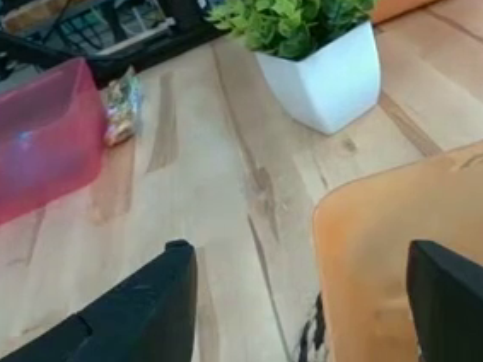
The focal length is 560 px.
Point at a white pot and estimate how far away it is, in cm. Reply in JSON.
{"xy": [323, 86], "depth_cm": 38.4}
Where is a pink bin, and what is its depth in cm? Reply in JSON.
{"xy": [9, 154], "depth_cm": 47.1}
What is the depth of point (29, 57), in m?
0.689
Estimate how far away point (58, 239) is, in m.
0.442
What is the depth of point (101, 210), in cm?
45.5
